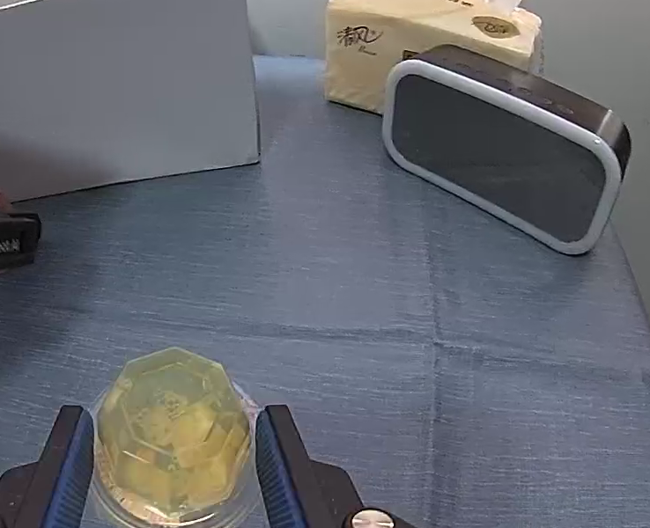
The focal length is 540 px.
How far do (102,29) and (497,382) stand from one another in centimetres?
24.5

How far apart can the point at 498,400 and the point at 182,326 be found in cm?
13.9

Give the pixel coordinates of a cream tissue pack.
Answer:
(429,45)

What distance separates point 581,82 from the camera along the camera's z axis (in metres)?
0.513

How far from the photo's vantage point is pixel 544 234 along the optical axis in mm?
277

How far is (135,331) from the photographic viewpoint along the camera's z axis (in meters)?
0.225

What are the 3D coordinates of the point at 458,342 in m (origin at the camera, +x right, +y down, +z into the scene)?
(0.059, 0.033, 0.231)

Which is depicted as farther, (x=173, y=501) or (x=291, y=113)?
(x=291, y=113)

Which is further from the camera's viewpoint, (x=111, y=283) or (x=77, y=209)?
(x=77, y=209)

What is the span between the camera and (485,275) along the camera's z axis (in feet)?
0.860

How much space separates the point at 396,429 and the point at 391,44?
23.5cm

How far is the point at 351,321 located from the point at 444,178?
114 mm

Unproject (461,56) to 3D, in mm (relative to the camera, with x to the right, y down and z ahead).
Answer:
(83, -115, 287)

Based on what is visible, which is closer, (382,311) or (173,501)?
(173,501)

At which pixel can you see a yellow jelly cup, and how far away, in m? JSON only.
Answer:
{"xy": [173, 440], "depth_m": 0.096}

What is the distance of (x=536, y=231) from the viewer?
28.0 cm

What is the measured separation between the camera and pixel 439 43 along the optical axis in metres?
0.309

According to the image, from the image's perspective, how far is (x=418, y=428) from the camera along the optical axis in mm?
201

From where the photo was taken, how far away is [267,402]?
0.205 m
